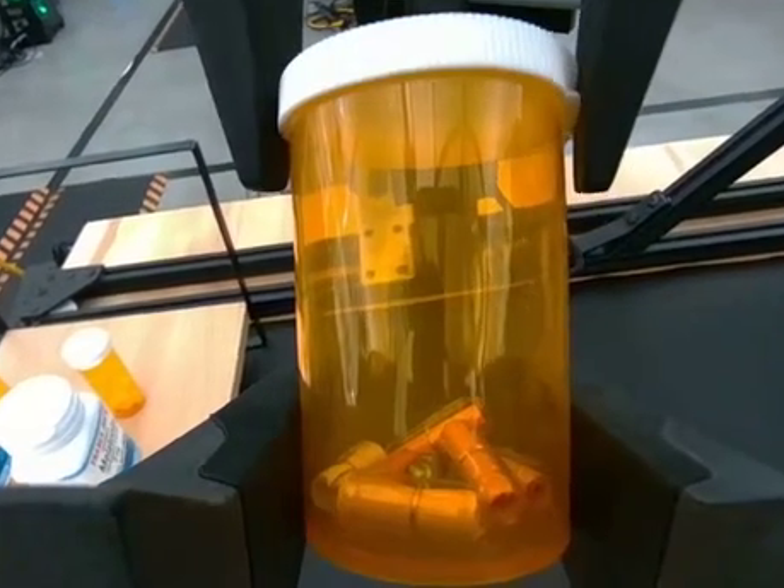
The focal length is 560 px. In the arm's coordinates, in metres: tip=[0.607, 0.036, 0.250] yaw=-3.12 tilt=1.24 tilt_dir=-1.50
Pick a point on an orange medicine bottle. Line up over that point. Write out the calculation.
Orange medicine bottle: pixel (431, 317)
Spot straight below the gripper: (417, 382)
Gap right in the image ≈ 0.004 m
Gap up in the image ≈ -0.023 m (measured parallel to the ground, though from here the point appears above the landing spot)
Image right, in the arm's axes = (cos(yaw), sin(yaw)) = (cos(-3.12), sin(-3.12)) = (-1.000, -0.022)
Image up, in the arm's axes = (-sin(yaw), cos(yaw)) = (0.022, -1.000)
Move = gap right * image right + gap up * image up = 0.004 * (-1.000, -0.022) + (-0.023) * (0.022, -1.000) = (-0.005, 0.023) m
Target = tip + move = (0.607, 0.036) + (-0.005, 0.023) = (0.602, 0.059) m
Length of the move = sqrt((-0.005)^2 + 0.023^2) = 0.024 m
Lined up before the move (within 0.02 m)? 0.024 >= 0.02, so no
